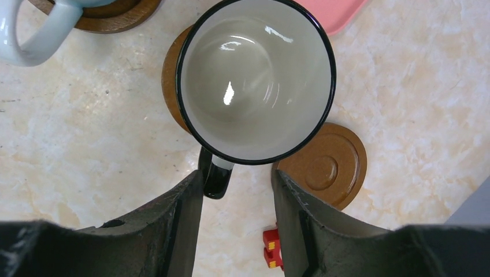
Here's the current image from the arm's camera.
Question: Is the separation between the pink tray near x=334, y=11 and the tool tip below 10cm? True or false?
Answer: false

Question: Find the left/right offset of the bare brown coaster near x=327, y=167 relative to the tips of the gripper. Roughly is fine.
Answer: 9cm right, roughly.

Question: Is the white cup near x=29, y=54 within a radius of 26cm around the gripper fingertips? True or false?
Answer: true

Question: Along the tool's pointing axis, how far past the tip is the bare brown coaster near x=327, y=167? Roughly is fine.
Answer: Still 7cm.

